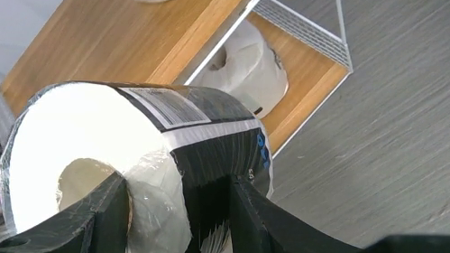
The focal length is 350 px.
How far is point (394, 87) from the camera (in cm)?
42.7
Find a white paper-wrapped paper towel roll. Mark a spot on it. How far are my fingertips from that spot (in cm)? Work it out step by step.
Where the fingertips would meet: pixel (180, 184), depth ≈ 14.9 cm
White paper-wrapped paper towel roll: pixel (174, 139), depth ≈ 12.2 cm
Ahead = object depth - fingertip depth = 12.2 - 14.9 = -2.7 cm
Right of the fingertips ≈ -0.2 cm
Down from the fingertips ≈ -1.9 cm
Distance = √(ahead² + right² + down²) = √((-2.7)² + (-0.2)² + (-1.9)²) = 3.3 cm
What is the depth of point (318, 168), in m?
0.442
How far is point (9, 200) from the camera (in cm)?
16.6
